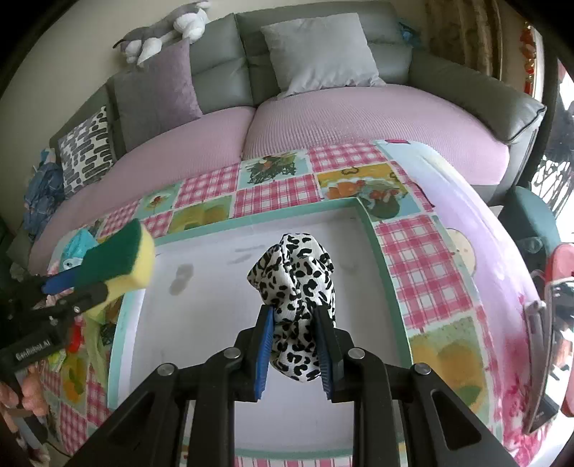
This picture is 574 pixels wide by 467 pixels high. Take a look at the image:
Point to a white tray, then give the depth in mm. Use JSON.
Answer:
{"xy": [389, 287], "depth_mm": 167}

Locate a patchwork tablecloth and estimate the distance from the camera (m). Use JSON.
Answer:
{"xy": [276, 195], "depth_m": 0.305}

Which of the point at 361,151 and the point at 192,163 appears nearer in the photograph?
the point at 361,151

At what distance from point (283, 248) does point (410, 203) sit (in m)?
0.199

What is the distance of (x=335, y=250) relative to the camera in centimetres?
22.4

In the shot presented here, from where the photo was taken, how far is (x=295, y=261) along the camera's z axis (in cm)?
12.6

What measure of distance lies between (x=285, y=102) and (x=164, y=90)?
0.484 meters

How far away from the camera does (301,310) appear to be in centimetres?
11.6

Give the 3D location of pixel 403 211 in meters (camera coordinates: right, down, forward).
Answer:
(0.134, -0.050, 0.237)

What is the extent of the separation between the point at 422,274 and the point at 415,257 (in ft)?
0.068

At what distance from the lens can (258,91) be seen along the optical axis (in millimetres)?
735

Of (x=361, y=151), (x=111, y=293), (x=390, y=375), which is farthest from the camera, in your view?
(x=361, y=151)

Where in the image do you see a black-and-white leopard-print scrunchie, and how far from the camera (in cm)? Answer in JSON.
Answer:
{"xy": [296, 287], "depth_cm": 11.9}

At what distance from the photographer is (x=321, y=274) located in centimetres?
12.7

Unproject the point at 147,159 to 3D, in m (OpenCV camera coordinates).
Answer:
(-0.465, -0.305, 0.561)

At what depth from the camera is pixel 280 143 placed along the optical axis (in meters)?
0.423

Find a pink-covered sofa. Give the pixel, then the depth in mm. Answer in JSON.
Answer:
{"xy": [376, 118], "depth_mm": 419}

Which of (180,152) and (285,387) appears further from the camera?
(180,152)

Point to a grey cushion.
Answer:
[319, 54]

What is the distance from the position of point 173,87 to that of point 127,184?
42.6 centimetres

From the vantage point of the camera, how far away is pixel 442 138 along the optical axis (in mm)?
381

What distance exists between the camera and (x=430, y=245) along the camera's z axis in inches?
7.92
